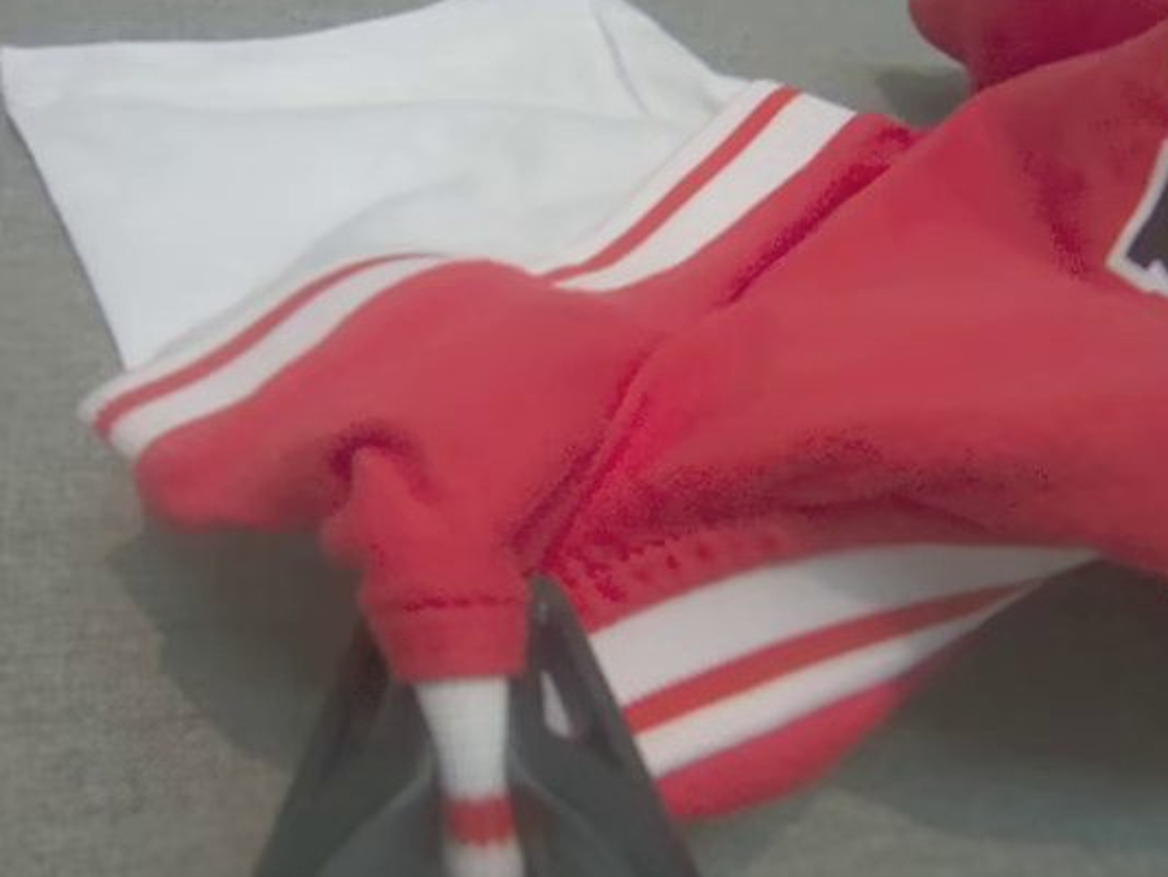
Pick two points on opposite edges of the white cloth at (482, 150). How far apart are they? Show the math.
True size ≈ 11.9 cm
Endpoints: (57, 208), (714, 119)
Apparent size = √((714 − 57)² + (208 − 119)²) = 663 px
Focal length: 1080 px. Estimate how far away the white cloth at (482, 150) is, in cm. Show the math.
Distance = focal length × true size / apparent size = 1080 × 11.9 / 663 = 19.4 cm
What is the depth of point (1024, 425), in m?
0.095
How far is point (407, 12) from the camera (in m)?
0.226
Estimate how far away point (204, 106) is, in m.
0.189
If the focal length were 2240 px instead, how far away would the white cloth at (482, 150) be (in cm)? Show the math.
Distance = focal length × true size / apparent size = 2240 × 11.9 / 663 = 40.2 cm
